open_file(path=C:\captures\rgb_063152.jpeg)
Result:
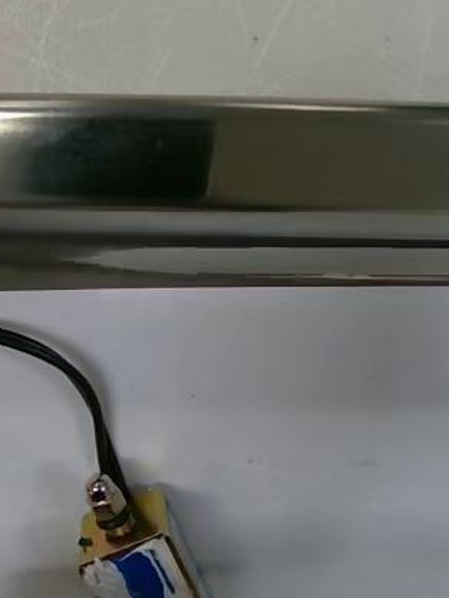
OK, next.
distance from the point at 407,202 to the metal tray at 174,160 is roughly 2.7 centimeters
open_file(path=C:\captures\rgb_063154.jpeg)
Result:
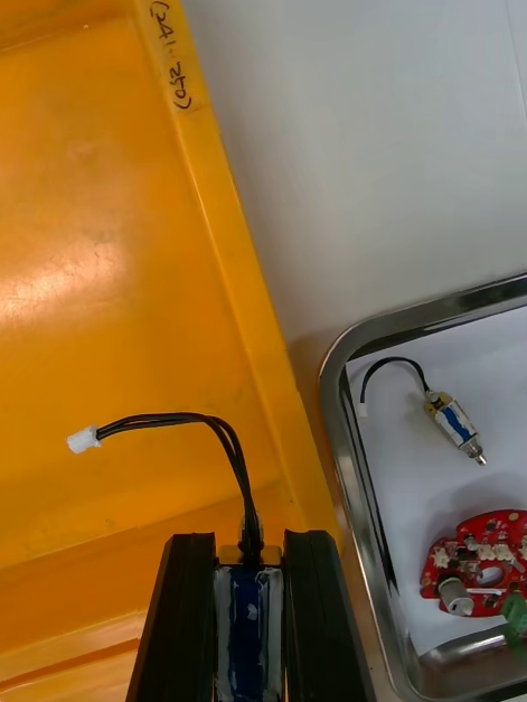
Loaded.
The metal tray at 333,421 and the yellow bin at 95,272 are 15.2 centimeters apart.
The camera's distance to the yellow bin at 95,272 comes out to 23.7 centimeters.
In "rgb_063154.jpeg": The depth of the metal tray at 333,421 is 23.7 centimeters.
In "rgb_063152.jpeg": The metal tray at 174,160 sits 6.7 centimeters from the camera.
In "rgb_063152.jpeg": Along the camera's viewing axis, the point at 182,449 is 10.5 centimeters out.
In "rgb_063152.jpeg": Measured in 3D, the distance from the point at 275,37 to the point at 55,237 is 4.7 centimeters.
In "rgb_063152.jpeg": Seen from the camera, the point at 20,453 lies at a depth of 10.0 centimeters.
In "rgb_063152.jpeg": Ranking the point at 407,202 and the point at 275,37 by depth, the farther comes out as the point at 275,37.
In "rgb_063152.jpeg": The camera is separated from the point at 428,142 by 7.1 centimeters.
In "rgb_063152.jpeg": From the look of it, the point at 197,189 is 6.8 centimeters from the camera.
